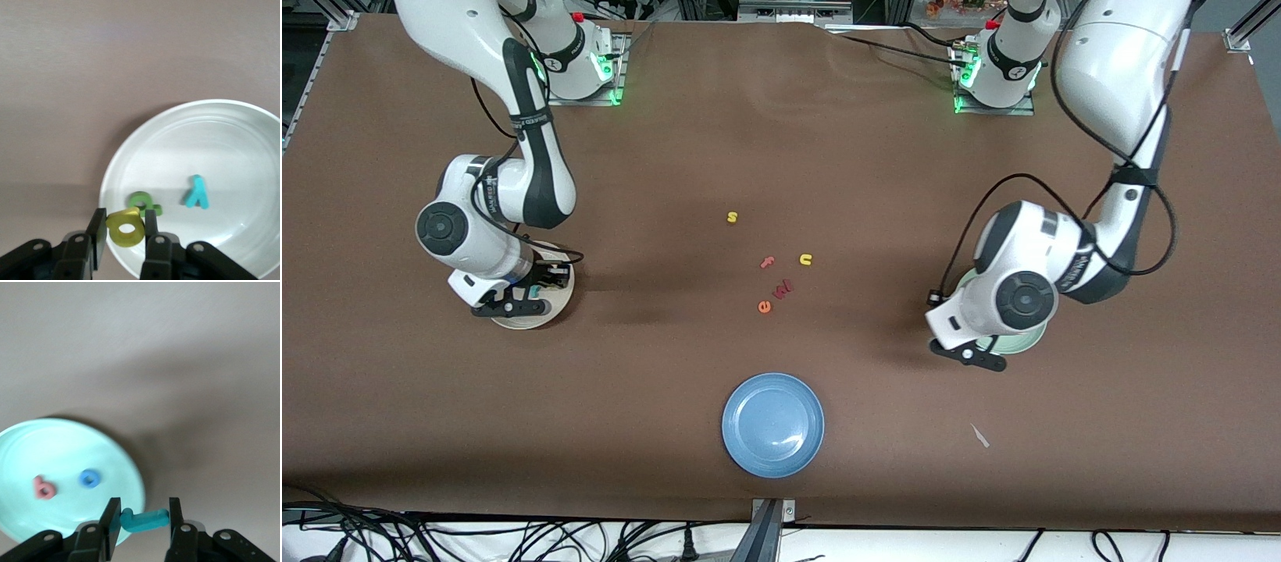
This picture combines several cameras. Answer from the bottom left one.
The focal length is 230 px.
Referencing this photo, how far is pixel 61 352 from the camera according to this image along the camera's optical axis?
245 mm

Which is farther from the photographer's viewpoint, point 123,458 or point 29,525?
point 29,525

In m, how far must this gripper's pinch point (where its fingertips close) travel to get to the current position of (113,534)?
0.035

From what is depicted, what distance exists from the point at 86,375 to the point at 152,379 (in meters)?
0.071

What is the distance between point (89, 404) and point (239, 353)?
0.564 ft

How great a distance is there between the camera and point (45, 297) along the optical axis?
0.751 ft

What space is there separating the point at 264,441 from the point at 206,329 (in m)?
0.147

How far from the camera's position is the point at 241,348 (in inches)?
8.91

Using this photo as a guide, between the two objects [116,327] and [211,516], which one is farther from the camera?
[211,516]

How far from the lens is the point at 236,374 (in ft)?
0.772

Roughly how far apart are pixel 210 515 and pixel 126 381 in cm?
21.2

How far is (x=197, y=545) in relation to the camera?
10.3 centimetres

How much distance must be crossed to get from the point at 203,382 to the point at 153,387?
54mm

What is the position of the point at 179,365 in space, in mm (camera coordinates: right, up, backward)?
(42, 60, -238)

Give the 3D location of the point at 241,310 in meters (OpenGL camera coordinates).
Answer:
(0.100, 0.110, -0.215)

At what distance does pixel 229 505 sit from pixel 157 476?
4.24 inches

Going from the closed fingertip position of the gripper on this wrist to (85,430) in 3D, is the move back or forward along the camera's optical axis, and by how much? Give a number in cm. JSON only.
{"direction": "forward", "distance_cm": 8.3}

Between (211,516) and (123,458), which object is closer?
(123,458)

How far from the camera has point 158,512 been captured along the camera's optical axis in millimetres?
152

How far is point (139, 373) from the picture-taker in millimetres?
245

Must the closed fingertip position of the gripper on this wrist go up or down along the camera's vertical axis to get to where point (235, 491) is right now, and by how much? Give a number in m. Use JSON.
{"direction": "down", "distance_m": 0.026}

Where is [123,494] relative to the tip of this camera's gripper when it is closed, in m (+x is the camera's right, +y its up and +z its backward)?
(-0.024, -0.027, -0.122)

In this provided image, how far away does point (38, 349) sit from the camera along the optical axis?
0.247 meters

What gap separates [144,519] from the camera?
149mm

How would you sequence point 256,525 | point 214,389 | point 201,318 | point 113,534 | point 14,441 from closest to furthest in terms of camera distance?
point 113,534 → point 201,318 → point 214,389 → point 14,441 → point 256,525

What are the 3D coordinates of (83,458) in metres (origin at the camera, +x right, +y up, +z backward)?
(-0.067, -0.045, -0.278)

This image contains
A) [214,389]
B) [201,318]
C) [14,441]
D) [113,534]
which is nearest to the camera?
[113,534]
